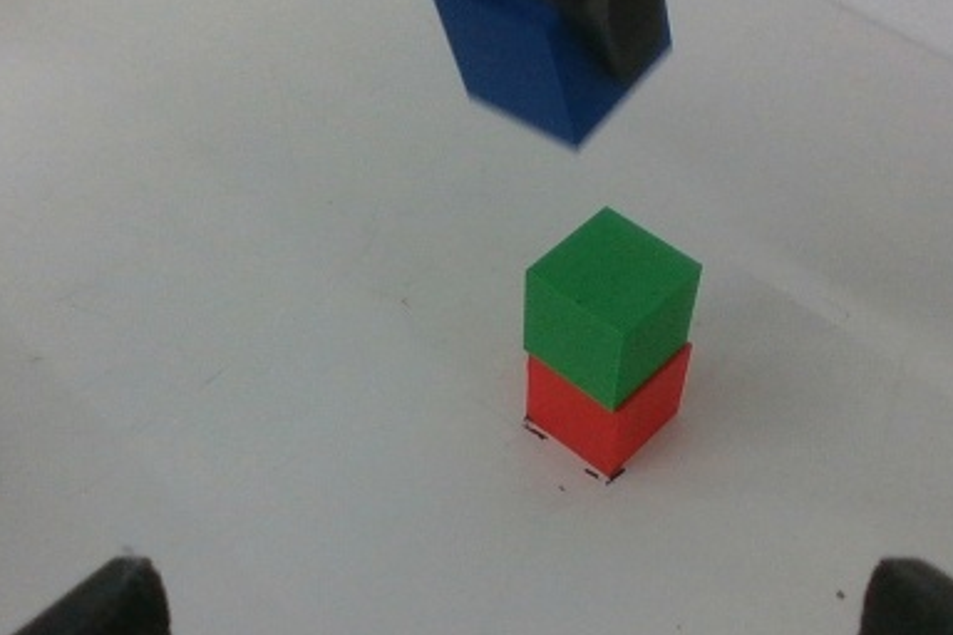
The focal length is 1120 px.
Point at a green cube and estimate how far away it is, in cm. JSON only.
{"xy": [609, 286], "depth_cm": 43.1}
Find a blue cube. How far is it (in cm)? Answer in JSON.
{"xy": [532, 73], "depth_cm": 32.7}
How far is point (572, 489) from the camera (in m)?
0.490
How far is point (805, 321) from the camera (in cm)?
55.1
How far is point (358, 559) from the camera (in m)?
0.471
